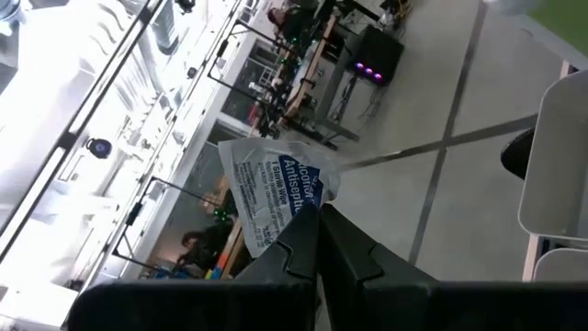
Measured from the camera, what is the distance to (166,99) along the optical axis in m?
4.274

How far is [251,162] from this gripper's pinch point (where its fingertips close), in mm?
34

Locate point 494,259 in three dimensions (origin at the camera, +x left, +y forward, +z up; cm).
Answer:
(-92.1, 136.7, -42.3)

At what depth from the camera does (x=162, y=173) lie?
4.246m

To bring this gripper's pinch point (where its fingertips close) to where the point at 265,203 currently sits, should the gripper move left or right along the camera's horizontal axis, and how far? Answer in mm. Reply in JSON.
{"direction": "left", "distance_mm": 22}

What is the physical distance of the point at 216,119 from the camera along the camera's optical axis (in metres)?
4.296

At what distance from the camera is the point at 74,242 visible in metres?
3.737

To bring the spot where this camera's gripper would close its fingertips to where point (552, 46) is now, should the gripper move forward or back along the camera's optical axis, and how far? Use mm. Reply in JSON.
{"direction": "forward", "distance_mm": 222}

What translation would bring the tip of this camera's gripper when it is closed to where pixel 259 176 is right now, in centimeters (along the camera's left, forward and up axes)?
(2.4, 0.2, 1.6)

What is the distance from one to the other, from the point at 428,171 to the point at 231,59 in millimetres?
3283

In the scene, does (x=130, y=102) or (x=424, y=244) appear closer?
(x=424, y=244)

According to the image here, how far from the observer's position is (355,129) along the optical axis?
3882 millimetres

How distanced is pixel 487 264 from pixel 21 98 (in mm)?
3589

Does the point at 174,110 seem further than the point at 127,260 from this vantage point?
Yes

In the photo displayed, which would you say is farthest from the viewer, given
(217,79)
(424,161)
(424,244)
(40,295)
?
(217,79)

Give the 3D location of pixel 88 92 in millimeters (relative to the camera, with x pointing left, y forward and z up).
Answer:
(2086, 2963, 764)

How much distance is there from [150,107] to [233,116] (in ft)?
3.911

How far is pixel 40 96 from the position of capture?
2.664m

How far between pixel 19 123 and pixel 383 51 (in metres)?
3.547

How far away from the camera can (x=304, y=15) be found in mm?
3267

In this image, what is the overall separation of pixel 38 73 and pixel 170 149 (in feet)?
6.075

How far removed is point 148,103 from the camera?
422.1 cm

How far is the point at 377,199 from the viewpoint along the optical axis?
8.698 ft

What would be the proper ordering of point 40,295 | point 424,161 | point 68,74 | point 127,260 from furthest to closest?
point 127,260
point 40,295
point 68,74
point 424,161

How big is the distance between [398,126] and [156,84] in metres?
3.350

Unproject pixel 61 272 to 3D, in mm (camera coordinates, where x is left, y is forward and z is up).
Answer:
(2919, 3656, -1293)

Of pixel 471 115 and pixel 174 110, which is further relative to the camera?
pixel 174 110
